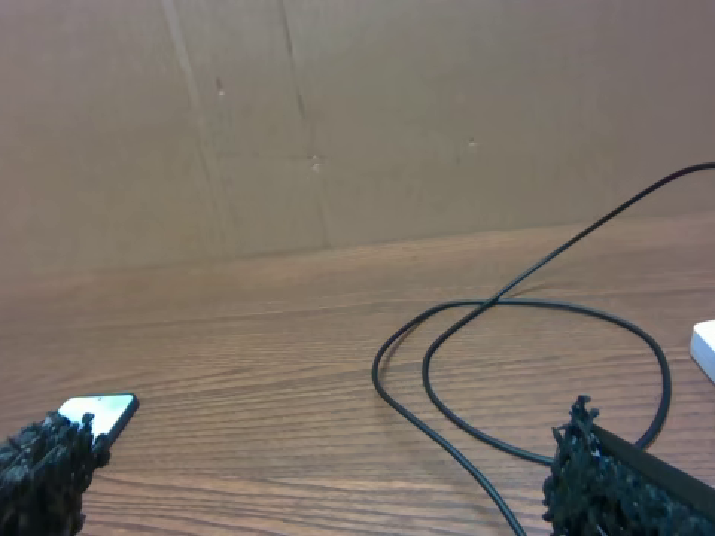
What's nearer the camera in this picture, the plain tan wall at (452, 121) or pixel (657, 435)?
pixel (657, 435)
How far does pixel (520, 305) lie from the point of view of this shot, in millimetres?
467
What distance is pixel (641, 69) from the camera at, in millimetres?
529
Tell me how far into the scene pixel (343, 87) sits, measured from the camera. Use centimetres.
57.7
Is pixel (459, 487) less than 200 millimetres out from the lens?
no
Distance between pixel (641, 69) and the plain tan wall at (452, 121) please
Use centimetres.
20.0
